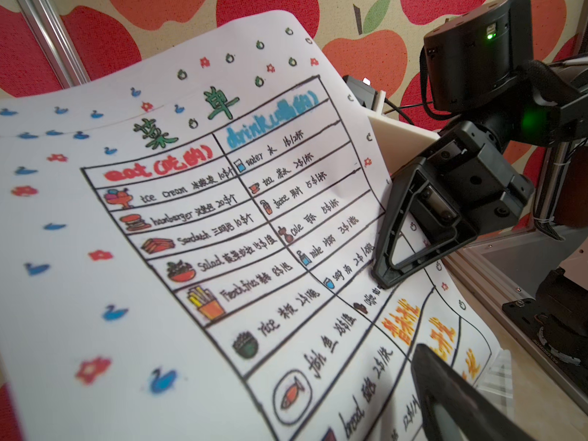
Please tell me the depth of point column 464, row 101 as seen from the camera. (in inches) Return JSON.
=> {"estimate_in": 7.3}
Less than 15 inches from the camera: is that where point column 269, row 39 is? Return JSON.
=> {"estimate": true}
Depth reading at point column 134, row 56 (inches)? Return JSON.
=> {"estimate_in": 18.0}
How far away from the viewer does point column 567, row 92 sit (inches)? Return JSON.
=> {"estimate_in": 6.5}
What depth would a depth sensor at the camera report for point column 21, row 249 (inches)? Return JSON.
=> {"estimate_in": 3.0}
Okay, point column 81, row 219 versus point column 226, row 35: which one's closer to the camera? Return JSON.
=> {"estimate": "point column 81, row 219"}
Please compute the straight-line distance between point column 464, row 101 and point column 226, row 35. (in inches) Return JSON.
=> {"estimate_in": 7.0}
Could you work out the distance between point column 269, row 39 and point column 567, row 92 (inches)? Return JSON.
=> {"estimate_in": 8.2}
